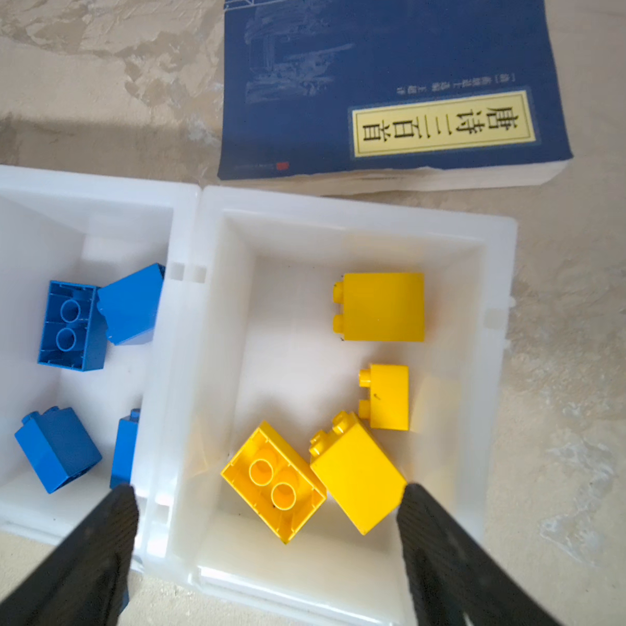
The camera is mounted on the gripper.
Estimate the gripper-frame move that brings the fingertips to the book seen at (380, 94). 6.7 centimeters to the right, 9.9 centimeters up, 17.2 centimeters forward
How much approach distance remains between the fingertips and the yellow lego seen at (268, 472)? 7.1 centimeters
If I wanted my jaws lined up with the blue brick seen at (129, 298), how far would I slide sideways? 7.6 centimeters to the left
